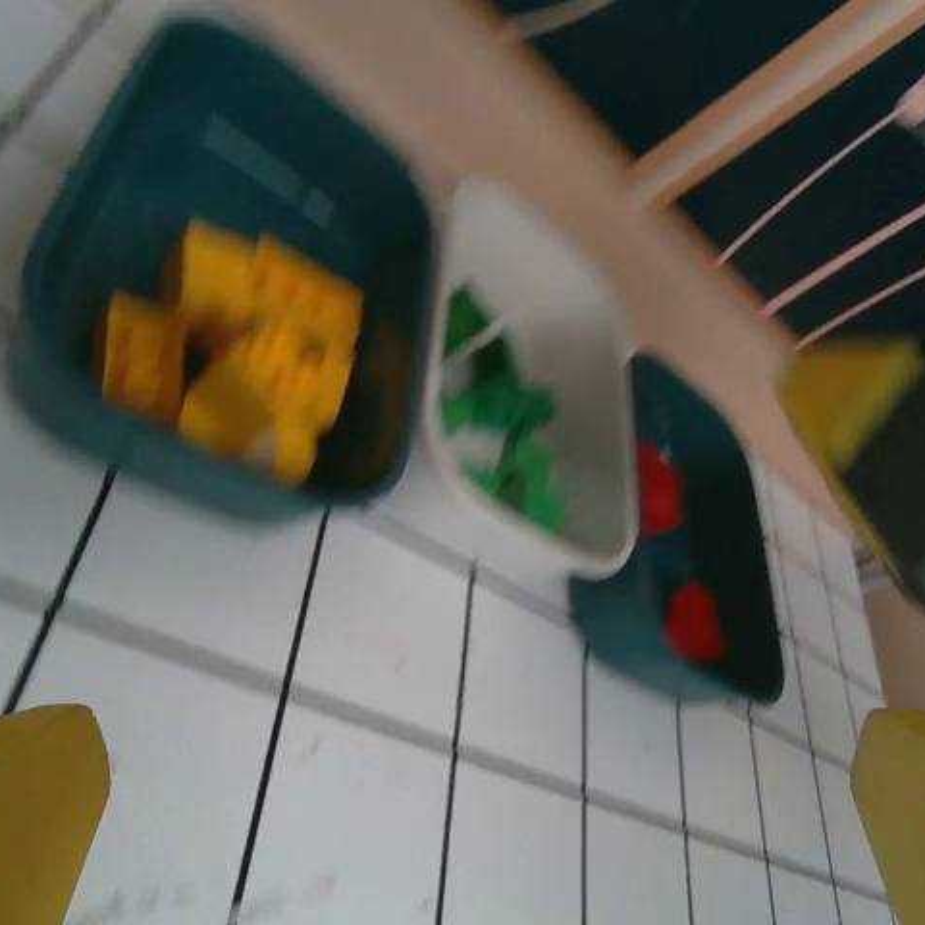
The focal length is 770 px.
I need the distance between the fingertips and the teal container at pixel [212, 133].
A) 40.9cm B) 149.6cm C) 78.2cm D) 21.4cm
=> A
